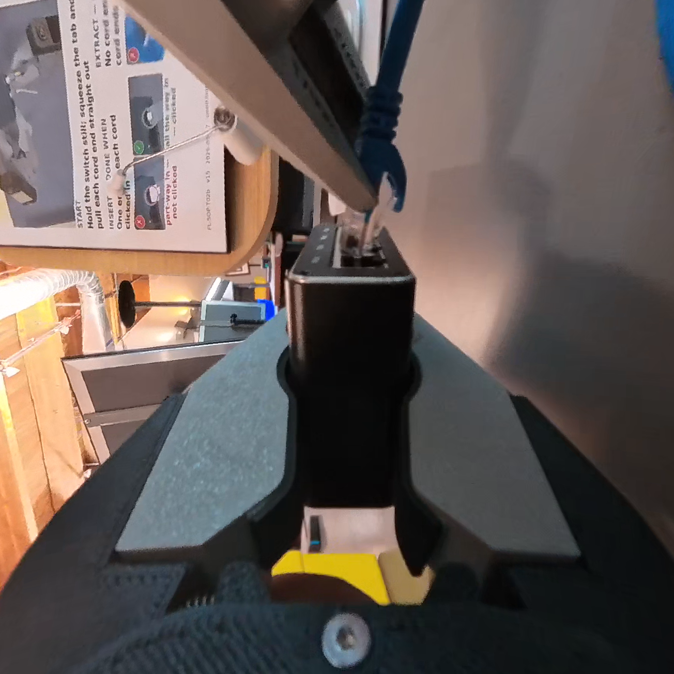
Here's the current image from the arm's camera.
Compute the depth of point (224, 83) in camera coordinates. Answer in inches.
Roughly 3.1in.

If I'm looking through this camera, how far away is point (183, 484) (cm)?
About 7.4cm from the camera.

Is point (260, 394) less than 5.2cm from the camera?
no

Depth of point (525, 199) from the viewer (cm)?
Somewhere near 12.5cm.

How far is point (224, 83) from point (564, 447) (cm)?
Approximately 9.3cm.

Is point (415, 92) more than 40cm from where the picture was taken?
no

